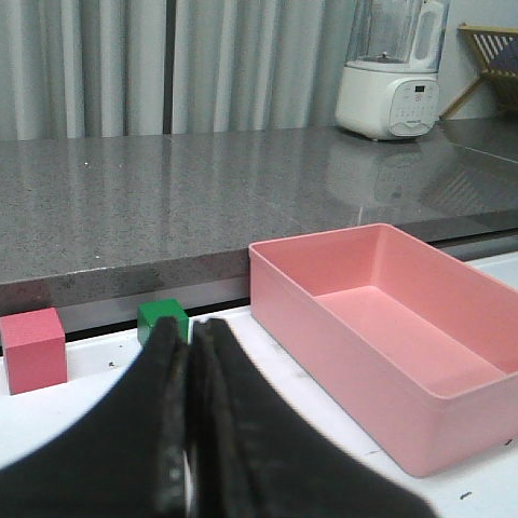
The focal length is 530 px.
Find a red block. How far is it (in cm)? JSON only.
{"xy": [31, 335], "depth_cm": 55.6}
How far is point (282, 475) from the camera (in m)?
0.063
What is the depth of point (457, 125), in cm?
154.4
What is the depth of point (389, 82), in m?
1.240
